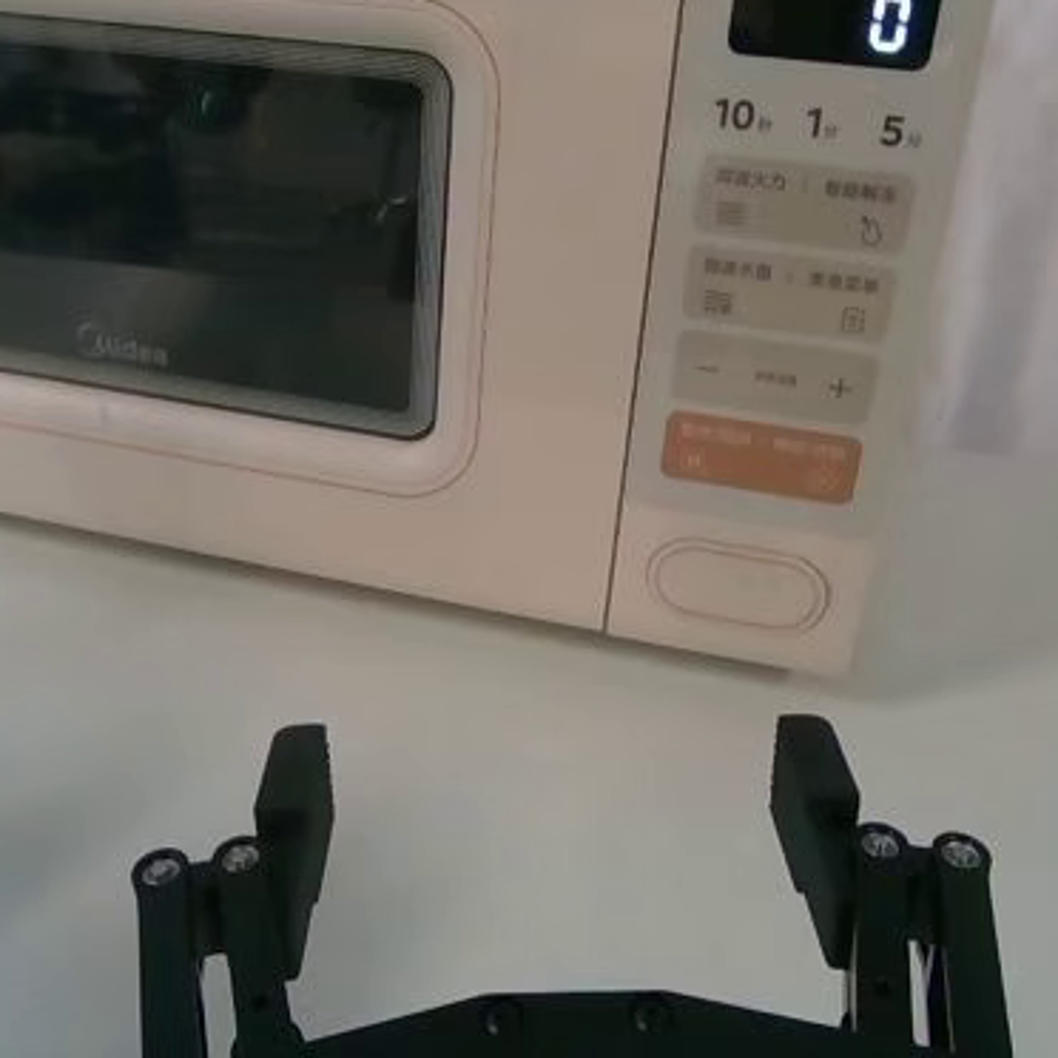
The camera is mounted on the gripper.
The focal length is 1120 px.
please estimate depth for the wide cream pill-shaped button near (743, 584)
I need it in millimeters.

358 millimeters

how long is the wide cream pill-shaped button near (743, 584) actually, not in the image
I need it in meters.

0.057 meters

